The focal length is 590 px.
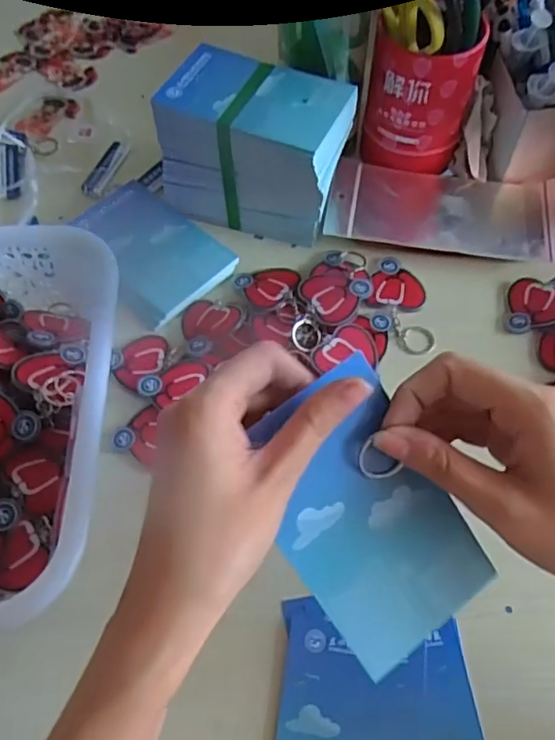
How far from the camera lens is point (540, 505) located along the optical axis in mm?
234

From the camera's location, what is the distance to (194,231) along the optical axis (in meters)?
0.502

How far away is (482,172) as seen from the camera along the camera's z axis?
53.5 centimetres

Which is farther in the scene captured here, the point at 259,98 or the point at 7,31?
the point at 7,31

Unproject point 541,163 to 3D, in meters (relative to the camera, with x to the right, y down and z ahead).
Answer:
(0.243, -0.191, 0.542)

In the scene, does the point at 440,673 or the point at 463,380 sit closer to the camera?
the point at 463,380

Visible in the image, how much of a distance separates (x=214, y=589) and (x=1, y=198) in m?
0.469

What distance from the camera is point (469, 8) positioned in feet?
1.370

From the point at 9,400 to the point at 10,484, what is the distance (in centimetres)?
5.4

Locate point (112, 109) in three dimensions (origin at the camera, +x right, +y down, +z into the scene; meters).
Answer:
(-0.172, -0.272, 0.614)

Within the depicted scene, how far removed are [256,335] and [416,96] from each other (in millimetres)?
235

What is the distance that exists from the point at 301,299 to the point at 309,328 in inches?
1.03

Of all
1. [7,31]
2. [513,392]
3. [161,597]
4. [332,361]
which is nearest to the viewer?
[161,597]

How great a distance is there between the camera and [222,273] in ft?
1.593

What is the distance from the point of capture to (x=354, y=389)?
0.791 ft

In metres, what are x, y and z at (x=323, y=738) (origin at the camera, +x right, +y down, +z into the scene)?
(0.025, 0.203, 0.325)

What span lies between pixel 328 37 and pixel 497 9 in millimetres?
155

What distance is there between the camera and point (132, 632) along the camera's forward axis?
219 mm

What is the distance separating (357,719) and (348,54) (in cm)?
48.5

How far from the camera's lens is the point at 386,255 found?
50.1cm

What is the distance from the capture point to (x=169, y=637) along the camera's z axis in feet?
0.689

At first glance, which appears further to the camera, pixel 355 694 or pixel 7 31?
pixel 7 31

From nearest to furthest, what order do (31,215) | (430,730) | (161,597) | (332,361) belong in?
(161,597) → (430,730) → (332,361) → (31,215)
